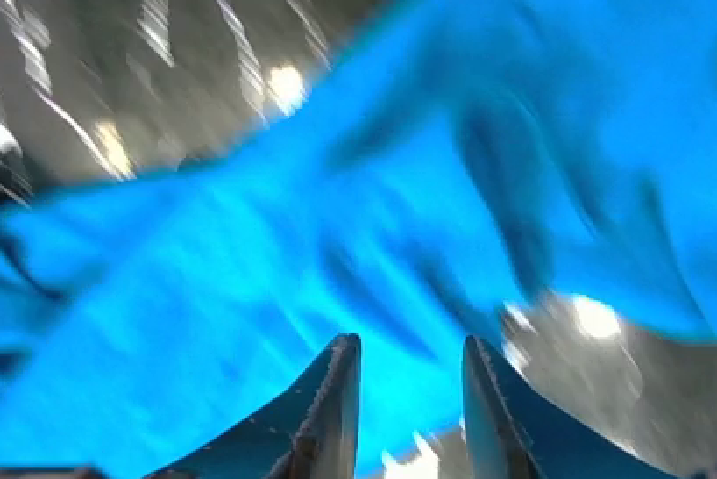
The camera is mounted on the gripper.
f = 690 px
From the jaws, how far left or right is the blue cloth at (556,116) (centimetres)? Round it. Digits only. Count left as positive.
-4
What is the remaining forward travel for the fingers to reach the blue cloth at (556,116) (centimetres)? Round it. Digits only.
9
